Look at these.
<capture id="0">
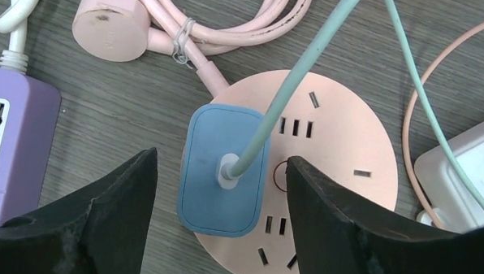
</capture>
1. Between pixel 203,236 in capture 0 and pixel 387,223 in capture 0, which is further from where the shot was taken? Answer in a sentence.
Measured from the camera, the farther of pixel 387,223 in capture 0 and pixel 203,236 in capture 0 is pixel 203,236 in capture 0.
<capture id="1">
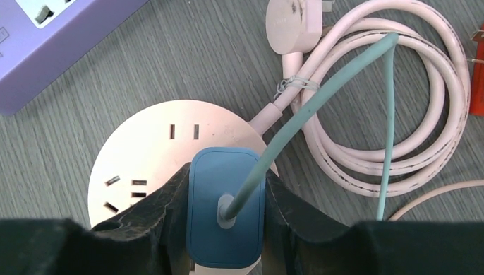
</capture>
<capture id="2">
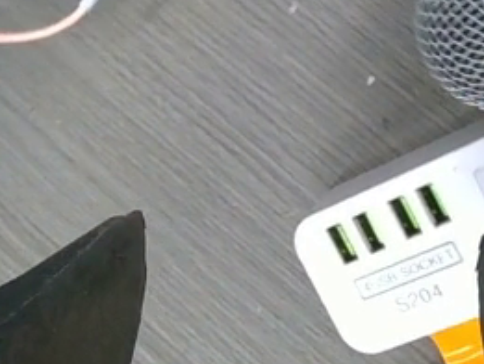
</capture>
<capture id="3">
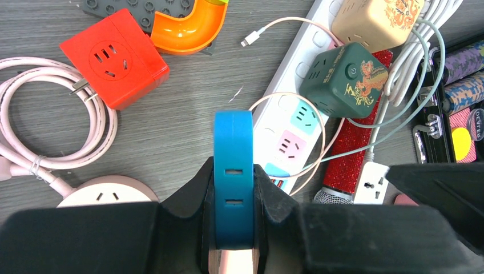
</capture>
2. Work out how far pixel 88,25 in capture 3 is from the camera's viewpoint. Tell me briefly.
The depth of pixel 88,25 in capture 3 is 23.7 cm.
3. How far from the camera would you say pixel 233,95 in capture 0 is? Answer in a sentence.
From where the picture was taken, pixel 233,95 in capture 0 is about 16.5 cm away.
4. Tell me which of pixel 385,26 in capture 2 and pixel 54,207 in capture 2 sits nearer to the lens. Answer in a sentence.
Of the two, pixel 385,26 in capture 2 and pixel 54,207 in capture 2, the one nearest the camera is pixel 385,26 in capture 2.
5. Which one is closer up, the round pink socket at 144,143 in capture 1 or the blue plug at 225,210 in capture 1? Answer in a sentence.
Between the blue plug at 225,210 in capture 1 and the round pink socket at 144,143 in capture 1, the nearer to the camera turns out to be the blue plug.
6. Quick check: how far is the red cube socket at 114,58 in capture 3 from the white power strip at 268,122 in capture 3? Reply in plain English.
Straight-line distance, the red cube socket at 114,58 in capture 3 to the white power strip at 268,122 in capture 3: 15.8 cm.
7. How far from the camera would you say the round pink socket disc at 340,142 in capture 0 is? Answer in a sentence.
The round pink socket disc at 340,142 in capture 0 is at a depth of 16.5 cm.
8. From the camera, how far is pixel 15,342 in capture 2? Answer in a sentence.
Relative to the camera, pixel 15,342 in capture 2 sits at a depth of 9.2 cm.
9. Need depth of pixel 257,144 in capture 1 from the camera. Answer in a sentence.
The estimated depth of pixel 257,144 in capture 1 from the camera is 15.7 cm.
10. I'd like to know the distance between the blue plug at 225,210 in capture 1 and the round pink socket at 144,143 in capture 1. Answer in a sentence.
The round pink socket at 144,143 in capture 1 lies at a distance from the blue plug at 225,210 in capture 1 of about 7.3 cm.
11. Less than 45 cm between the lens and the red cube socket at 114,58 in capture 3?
yes
